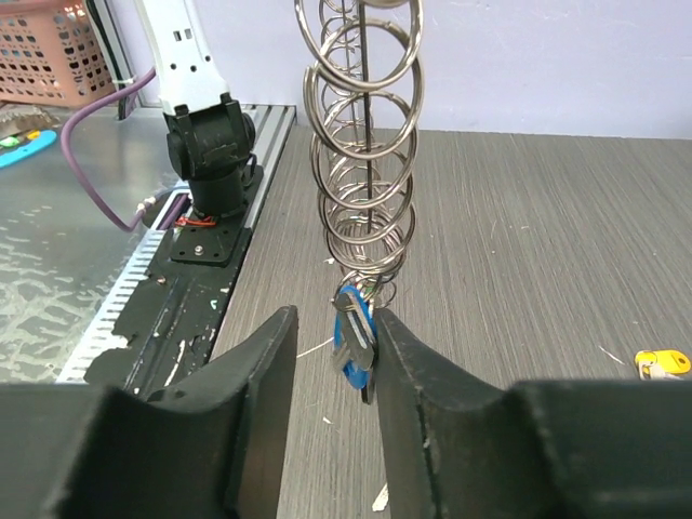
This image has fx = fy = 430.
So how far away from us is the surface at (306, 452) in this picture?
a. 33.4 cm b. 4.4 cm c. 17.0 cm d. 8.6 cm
a
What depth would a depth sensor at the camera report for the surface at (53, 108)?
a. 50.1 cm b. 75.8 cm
b
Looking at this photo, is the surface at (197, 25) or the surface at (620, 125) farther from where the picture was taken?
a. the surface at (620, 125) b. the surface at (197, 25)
a
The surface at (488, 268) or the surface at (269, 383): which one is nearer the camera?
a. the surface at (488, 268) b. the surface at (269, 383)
b
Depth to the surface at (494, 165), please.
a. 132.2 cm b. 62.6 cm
b
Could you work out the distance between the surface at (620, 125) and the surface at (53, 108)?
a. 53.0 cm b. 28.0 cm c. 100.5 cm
c
